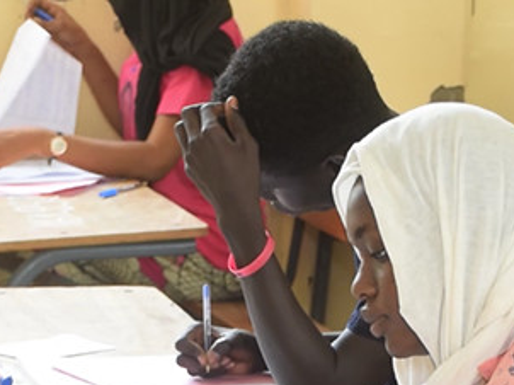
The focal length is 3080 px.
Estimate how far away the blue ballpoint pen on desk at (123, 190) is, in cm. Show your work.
Edge pixels: (98, 195), (143, 184)
Real size ≈ 11.1 cm
Apparent size = √((143 - 98)² + (195 - 184)²) = 46 px
Distance = focal length × real size / apparent size = 3080 × 11.1 / 46 = 743.2 cm
